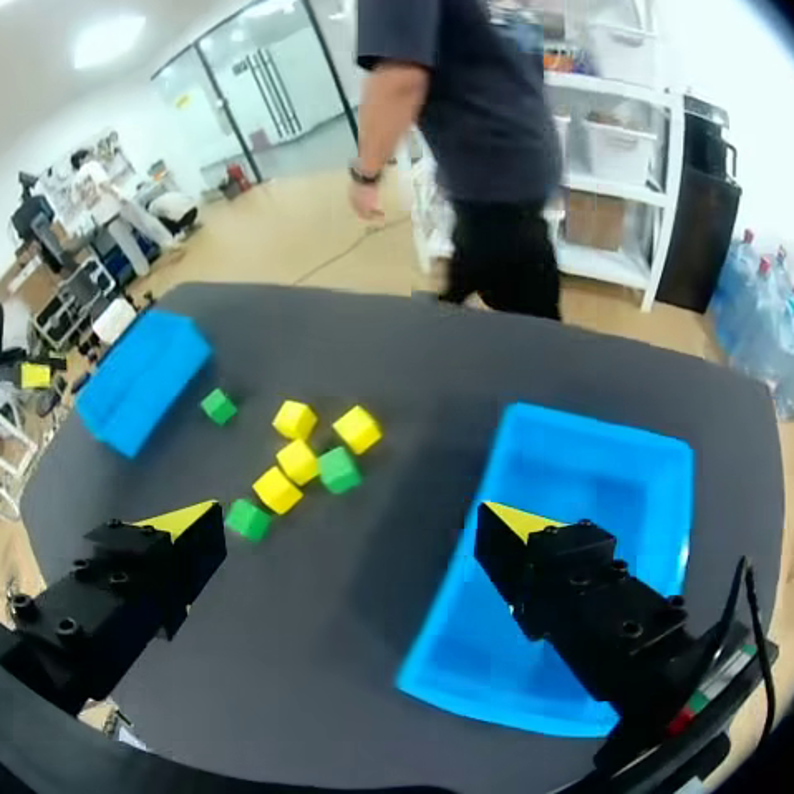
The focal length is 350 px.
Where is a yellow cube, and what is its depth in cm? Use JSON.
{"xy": [357, 428], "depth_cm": 33.8}
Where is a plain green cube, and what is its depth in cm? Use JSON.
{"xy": [221, 408], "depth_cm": 41.4}
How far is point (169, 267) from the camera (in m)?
2.806
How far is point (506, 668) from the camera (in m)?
0.190
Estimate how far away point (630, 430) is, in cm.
21.0
